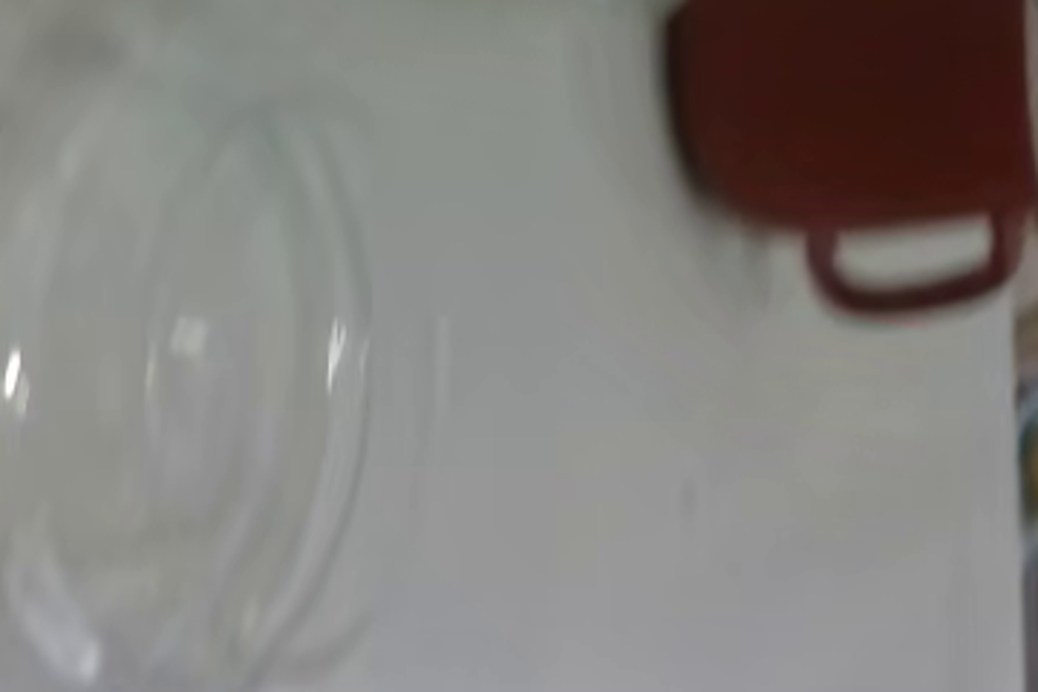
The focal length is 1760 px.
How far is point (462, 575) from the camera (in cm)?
31.9
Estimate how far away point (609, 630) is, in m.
0.378
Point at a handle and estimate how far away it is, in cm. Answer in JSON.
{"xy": [849, 295], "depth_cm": 47.3}
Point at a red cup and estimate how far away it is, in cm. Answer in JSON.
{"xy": [849, 50], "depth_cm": 39.9}
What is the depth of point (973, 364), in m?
0.773
